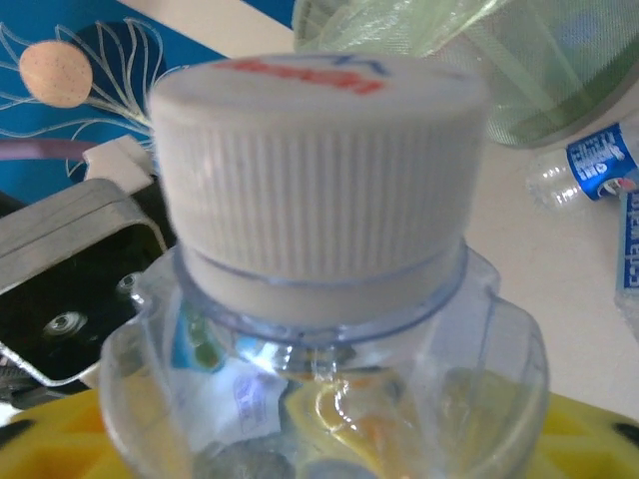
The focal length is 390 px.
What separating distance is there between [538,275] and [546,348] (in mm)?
73

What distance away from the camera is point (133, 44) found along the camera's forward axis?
65.6cm

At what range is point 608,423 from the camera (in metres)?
0.06

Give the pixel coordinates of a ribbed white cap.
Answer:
(314,170)

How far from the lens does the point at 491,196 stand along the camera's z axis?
0.49 metres

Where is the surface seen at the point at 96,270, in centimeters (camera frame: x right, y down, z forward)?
(-5.9, 0.8, 10.5)

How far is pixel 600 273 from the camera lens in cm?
34.5

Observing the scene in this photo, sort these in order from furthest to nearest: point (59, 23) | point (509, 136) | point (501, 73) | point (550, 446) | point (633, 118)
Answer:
point (59, 23)
point (509, 136)
point (501, 73)
point (633, 118)
point (550, 446)

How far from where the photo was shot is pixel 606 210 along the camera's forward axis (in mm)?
358

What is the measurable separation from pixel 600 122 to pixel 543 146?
0.06m

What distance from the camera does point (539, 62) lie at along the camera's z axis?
13.66 inches

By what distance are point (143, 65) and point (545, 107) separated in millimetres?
618

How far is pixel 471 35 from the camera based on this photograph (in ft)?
1.05

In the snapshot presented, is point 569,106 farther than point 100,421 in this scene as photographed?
Yes

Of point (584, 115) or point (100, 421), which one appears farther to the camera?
point (584, 115)

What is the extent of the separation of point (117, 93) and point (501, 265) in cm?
64.7

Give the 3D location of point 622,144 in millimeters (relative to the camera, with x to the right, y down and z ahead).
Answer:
(244, -76, 310)

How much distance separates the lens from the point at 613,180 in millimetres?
322
